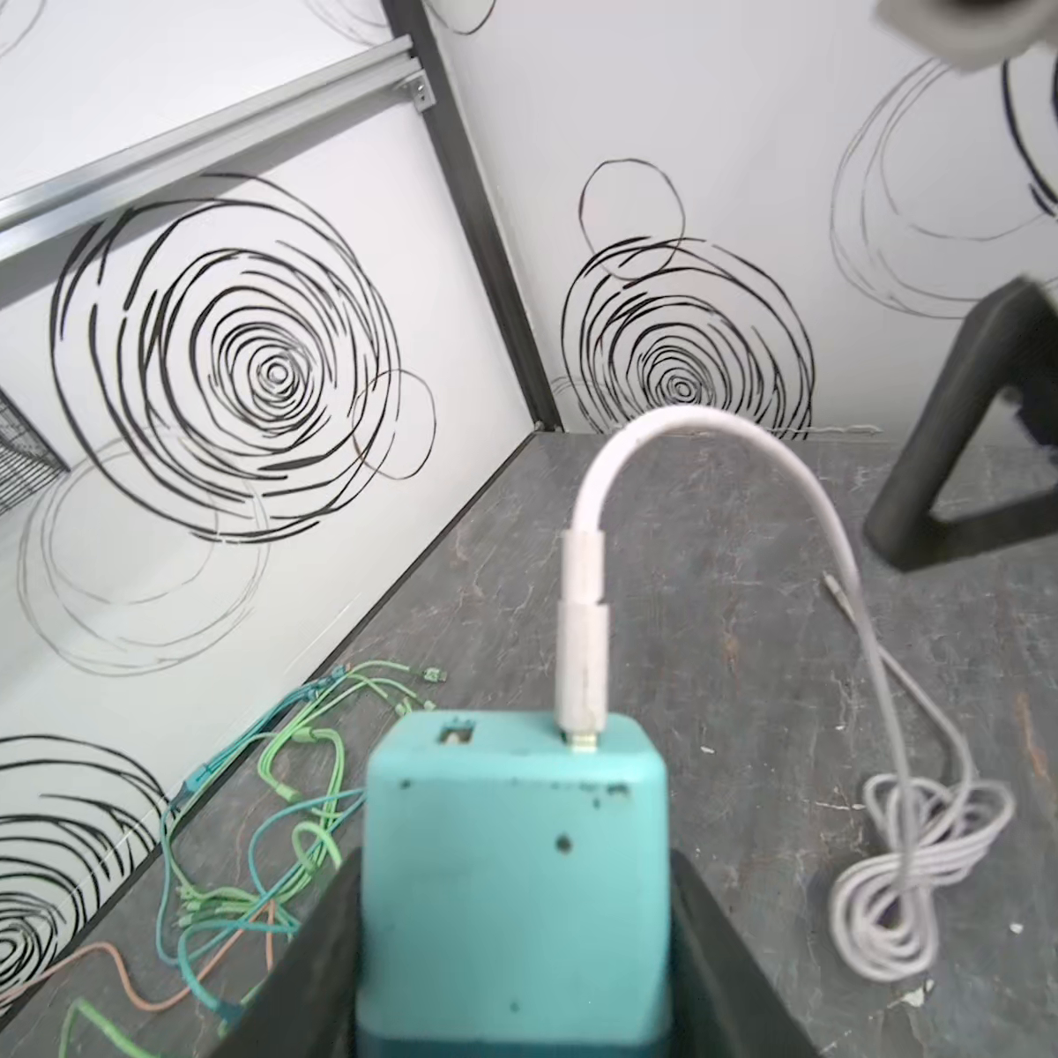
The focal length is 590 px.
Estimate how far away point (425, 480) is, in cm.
73.1
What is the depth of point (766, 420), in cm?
67.8
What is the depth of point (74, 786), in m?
0.50
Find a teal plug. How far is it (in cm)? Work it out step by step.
Position in the image: (515, 875)
Opposite edges: (361, 884), (669, 884)
Apparent span = 669 − 361 = 308 px
True span ≈ 4.0 cm
Depth = focal length × true span ÷ apparent span = 590 × 4.0 ÷ 308 = 7.7 cm
